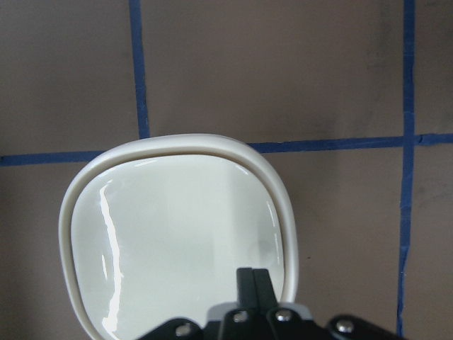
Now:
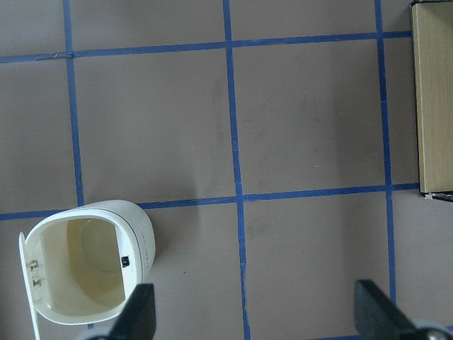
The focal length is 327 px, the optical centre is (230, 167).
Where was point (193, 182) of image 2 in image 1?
[333, 110]
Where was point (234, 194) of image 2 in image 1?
[401, 133]
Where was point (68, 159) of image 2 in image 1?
[124, 65]
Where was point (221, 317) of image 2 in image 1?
hidden
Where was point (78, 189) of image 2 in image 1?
[140, 117]
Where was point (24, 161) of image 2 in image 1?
[51, 67]
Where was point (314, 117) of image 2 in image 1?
out of view
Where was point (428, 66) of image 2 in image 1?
out of view
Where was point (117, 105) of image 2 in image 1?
out of view
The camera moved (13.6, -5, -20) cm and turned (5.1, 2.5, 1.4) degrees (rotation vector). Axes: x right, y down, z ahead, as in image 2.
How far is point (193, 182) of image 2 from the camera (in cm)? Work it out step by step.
Match in image 1: (333, 110)
Lens distortion: small
With the camera's turn undone = (333, 110) rotated by (-5.1, -2.5, -1.4) degrees = (315, 138)
Disparity in x = 315 − 193 = 122 px
Pixels from centre = 315 − 230 = 85 px
Depth = (focal length × move right − pixels from centre × move ahead) ÷ disparity = (327 × 13.6 − 85 × (-20)) ÷ 122 = (4447.2 − (-1700)) ÷ 122 = 6147.2 ÷ 122 = 50.4 cm
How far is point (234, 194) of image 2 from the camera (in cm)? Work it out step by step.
Match in image 1: (401, 133)
Lens distortion: small
With the camera's turn undone = (401, 133) rotated by (-5.1, -2.5, -1.4) degrees = (382, 159)
Disparity in x = 382 − 234 = 148 px
Pixels from centre = 382 − 230 = 152 px
Depth = (focal length × move right − pixels from centre × move ahead) ÷ disparity = (327 × 13.6 − 152 × (-20)) ÷ 148 = (4447.2 − (-3040)) ÷ 148 = 7487.2 ÷ 148 = 50.6 cm
